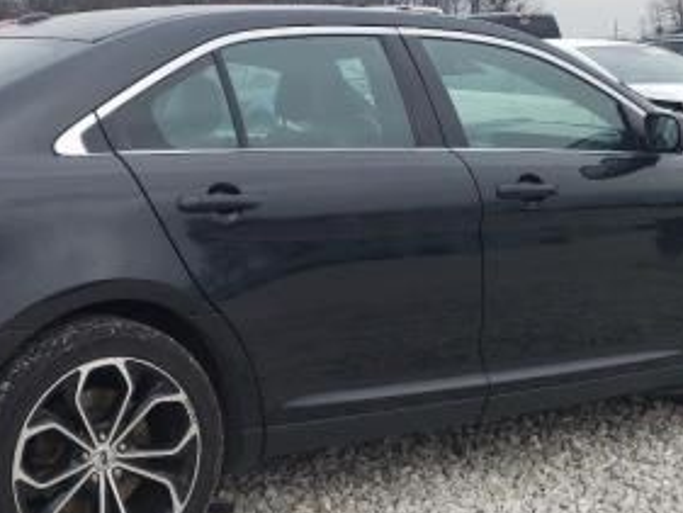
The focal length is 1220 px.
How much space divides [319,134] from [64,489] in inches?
51.3

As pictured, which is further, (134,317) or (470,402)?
(470,402)

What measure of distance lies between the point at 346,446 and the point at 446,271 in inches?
26.9

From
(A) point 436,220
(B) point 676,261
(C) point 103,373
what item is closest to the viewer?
(C) point 103,373

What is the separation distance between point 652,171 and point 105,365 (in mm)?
2198

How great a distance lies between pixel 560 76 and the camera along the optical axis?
437 cm

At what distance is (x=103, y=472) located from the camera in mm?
3192

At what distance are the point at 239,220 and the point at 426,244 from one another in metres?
0.66

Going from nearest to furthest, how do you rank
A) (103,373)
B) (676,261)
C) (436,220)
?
(103,373) → (436,220) → (676,261)

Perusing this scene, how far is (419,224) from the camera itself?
3735mm

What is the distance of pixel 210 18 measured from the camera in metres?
3.61

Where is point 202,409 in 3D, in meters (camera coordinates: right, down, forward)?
(-0.38, 0.42, 3.32)

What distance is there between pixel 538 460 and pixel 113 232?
1.98 m

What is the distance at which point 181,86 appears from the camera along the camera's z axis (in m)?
3.44

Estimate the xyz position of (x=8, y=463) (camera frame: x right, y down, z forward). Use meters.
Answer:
(-0.84, 0.52, 2.99)

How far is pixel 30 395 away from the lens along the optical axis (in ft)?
9.82

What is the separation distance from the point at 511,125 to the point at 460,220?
531 mm

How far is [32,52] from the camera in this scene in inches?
137

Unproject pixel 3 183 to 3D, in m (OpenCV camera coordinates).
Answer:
(-0.85, -0.19, 3.01)

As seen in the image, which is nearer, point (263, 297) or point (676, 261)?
point (263, 297)

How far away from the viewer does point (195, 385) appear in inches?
130

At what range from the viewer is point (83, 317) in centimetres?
313
